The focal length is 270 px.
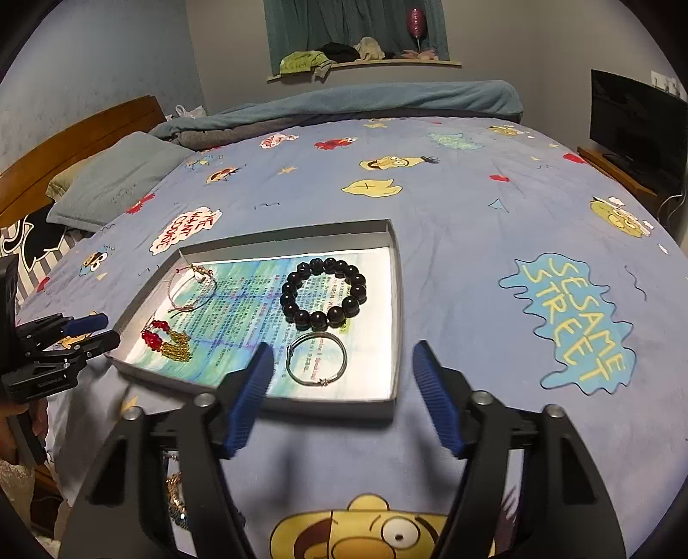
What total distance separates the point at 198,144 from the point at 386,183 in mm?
1131

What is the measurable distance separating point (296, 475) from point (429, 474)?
0.267 ft

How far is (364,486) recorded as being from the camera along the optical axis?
12.3cm

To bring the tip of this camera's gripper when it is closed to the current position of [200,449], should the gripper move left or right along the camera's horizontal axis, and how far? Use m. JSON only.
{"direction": "left", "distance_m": 0.037}

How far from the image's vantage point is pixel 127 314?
0.238 metres

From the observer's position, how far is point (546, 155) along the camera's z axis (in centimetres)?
46.1

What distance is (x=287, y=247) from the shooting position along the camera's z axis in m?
0.302

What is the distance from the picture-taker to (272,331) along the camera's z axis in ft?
0.736

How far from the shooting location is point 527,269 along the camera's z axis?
0.714 ft

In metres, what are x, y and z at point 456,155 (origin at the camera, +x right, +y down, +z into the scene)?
(0.254, -0.275, 0.489)

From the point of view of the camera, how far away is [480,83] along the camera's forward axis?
2.575 ft

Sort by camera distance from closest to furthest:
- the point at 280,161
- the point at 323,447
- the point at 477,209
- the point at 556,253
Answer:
1. the point at 323,447
2. the point at 556,253
3. the point at 477,209
4. the point at 280,161

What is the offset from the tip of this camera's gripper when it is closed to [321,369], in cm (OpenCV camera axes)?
(-1.4, 2.8, 5.8)

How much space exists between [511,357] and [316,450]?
153 millimetres

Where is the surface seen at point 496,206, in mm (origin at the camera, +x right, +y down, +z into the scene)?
(219, -105, 313)

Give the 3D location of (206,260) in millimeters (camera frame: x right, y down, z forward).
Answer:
(-183, -29, 330)

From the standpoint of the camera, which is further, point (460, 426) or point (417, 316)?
point (417, 316)

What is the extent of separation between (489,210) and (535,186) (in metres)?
0.162

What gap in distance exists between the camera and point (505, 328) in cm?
18.0

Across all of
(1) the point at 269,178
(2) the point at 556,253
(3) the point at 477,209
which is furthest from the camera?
(1) the point at 269,178

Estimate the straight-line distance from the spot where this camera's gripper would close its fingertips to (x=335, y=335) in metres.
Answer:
0.079

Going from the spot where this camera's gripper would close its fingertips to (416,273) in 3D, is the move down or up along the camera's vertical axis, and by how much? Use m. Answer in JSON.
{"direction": "up", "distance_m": 0.045}

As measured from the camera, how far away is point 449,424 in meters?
0.067

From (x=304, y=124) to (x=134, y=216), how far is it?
793 mm

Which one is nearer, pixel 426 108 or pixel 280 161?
pixel 280 161

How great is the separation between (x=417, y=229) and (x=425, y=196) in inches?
3.73

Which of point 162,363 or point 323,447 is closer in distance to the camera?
point 323,447
